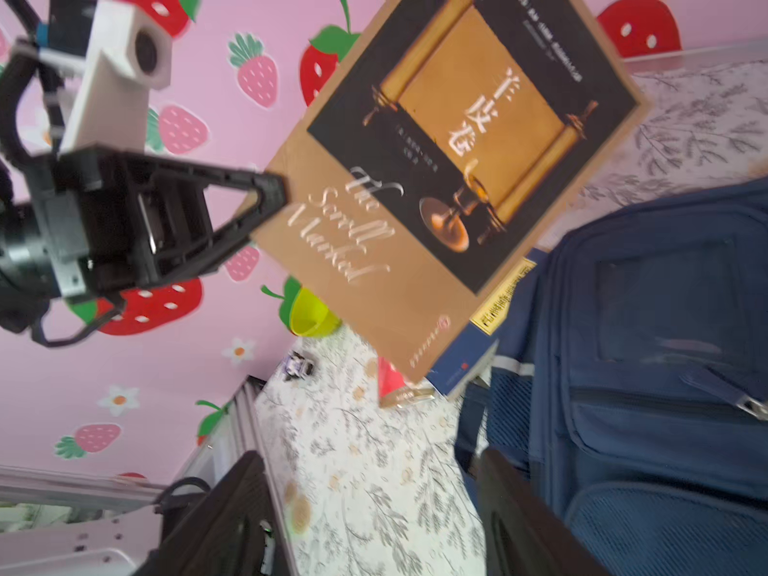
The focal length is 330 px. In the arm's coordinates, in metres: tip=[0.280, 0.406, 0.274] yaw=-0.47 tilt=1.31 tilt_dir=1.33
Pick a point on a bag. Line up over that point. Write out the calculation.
Bag: at (662, 396)
Spot straight below the gripper: (596, 552)
Offset right in the picture ≈ 0.082 m
Offset up in the picture ≈ 0.065 m
Picture right, in the arm's axes = (cos(yaw), sin(yaw)) = (cos(-0.47), sin(-0.47)) = (0.892, -0.453)
Picture up, in the arm's axes = (-sin(yaw), cos(yaw)) = (0.453, 0.892)
Move = offset right × picture right + offset up × picture up = 0.082 × (0.892, -0.453) + 0.065 × (0.453, 0.892) = (0.103, 0.021) m
Target = tip + move = (0.280, 0.406) + (0.103, 0.021) = (0.383, 0.427) m
Length of the move = √(0.103² + 0.021²) = 0.105 m
Lined up to begin with (within 0.02 m)? 0.105 ≥ 0.02, so no
